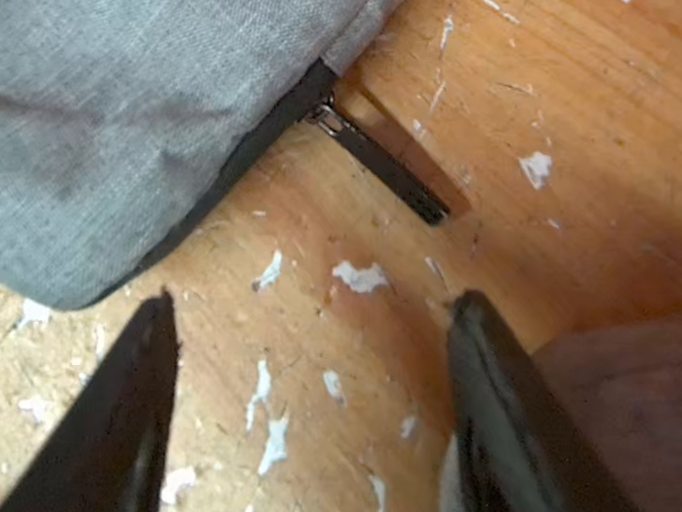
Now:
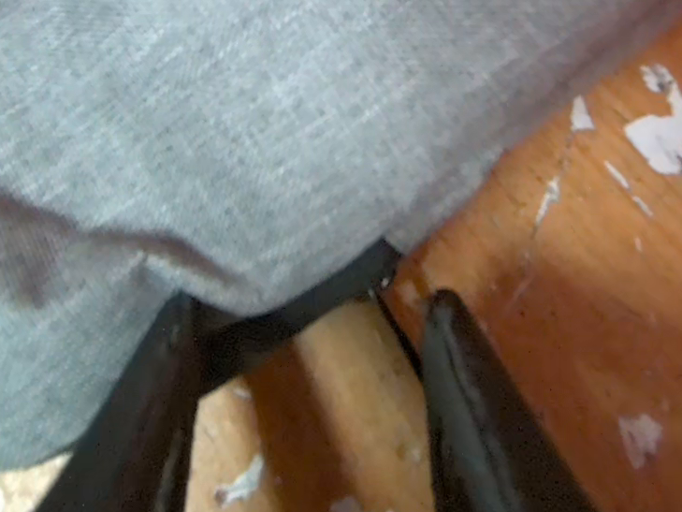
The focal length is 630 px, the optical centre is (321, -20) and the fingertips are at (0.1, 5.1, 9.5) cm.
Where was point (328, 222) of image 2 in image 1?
[283, 48]
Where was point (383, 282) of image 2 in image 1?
[331, 98]
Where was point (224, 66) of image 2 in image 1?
out of view
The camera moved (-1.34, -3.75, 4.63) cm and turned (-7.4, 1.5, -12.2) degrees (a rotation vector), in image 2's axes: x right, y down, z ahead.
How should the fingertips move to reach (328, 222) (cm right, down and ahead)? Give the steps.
In image 1: (283, 48)
Lens distortion: small
Corrected for the turn = (283, 48) rotated by (7.4, -1.5, 12.2) degrees = (262, -44)
Parallax in y = -44 - 222 = -266 px
Pixels from centre = -44 - (-20) = -24 px
Depth = (focal length × move down - pixels from centre × move ahead) / parallax = (630 × (-3.75) - (-24) × 4.63) / (-266) = (-2362.5 - (-111.12)) / (-266) = -2251.38 / (-266) = 8.5 cm
Right of the camera ≈ 0.1 cm
Down from the camera ≈ 3.0 cm
From the fingertips = (right, down, depth) - fingertips = (0.1, 3.0, 8.5) - (0.1, 5.1, 9.5) = (0.0, -2.1, -1.0) cm
Between the fingers? no
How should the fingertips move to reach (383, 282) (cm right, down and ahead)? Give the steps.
In image 1: (331, 98)
Lens distortion: small
Corrected for the turn = (331, 98) rotated by (7.4, -1.5, 12.2) degrees = (298, 14)
Parallax in y = 14 - 282 = -268 px
Pixels from centre = 14 - (-20) = 34 px
Depth = (focal length × move down - pixels from centre × move ahead) / parallax = (630 × (-3.75) - 34 × 4.63) / (-268) = (-2362.5 - 157.42) / (-268) = -2519.92 / (-268) = 9.4 cm
Right of the camera ≈ 0.9 cm
Down from the camera ≈ 4.2 cm
From the fingertips = (right, down, depth) - fingertips = (0.9, 4.2, 9.4) - (0.1, 5.1, 9.5) = (0.8, -0.9, -0.1) cm
Between the fingers? yes
